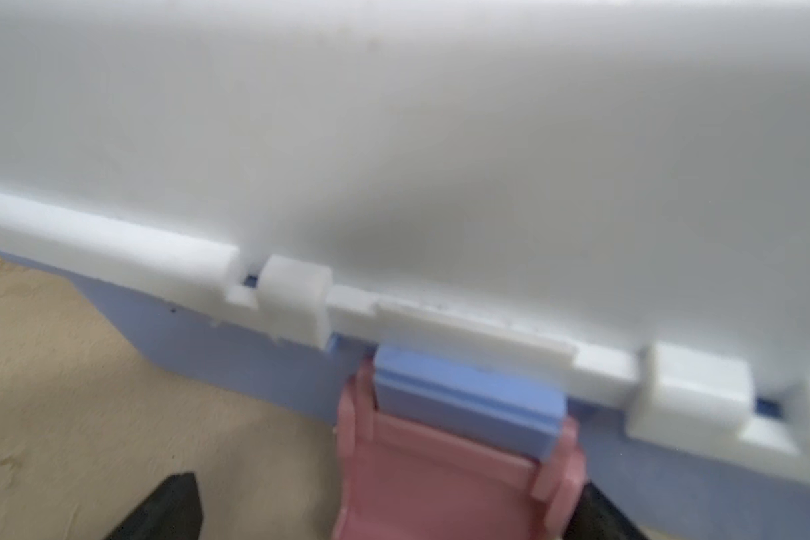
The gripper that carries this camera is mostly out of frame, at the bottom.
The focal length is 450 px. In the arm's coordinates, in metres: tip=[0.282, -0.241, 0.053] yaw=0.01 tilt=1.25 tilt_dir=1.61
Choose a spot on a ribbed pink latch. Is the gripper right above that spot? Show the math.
Ribbed pink latch: pixel (445, 517)
Going straight down, the gripper lands at: (377, 529)
Offset right in the picture ~ 0.016 m
Offset up in the picture ~ 0.000 m
Picture right, in the arm's axes = (cos(yaw), sin(yaw)) = (cos(0.01), sin(0.01)) = (1.000, 0.010)
Picture up, in the arm's axes = (-sin(yaw), cos(yaw)) = (-0.010, 1.000)
Move = offset right * picture right + offset up * picture up = 0.016 * (1.000, 0.010) + 0.000 * (-0.010, 1.000) = (0.016, 0.000) m
New position = tip + move = (0.282, -0.241) + (0.016, 0.000) = (0.298, -0.241) m
Length of the move = sqrt(0.016**2 + 0.000**2) = 0.016 m
Lined up (within 0.02 m)? 0.016 < 0.02, so yes
